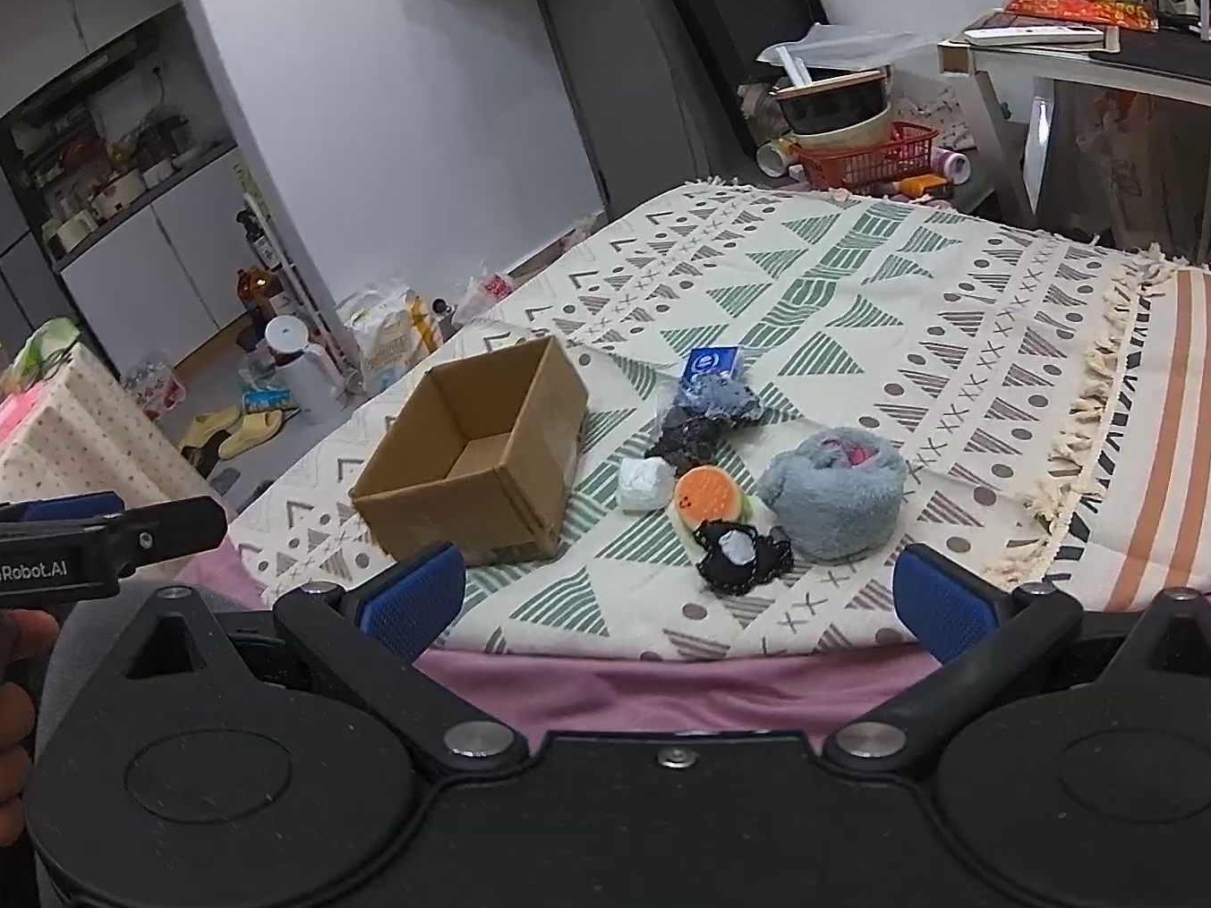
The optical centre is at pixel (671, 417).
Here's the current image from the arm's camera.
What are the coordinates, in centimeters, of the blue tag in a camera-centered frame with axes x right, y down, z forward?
(3.1, -2.4, 60.3)
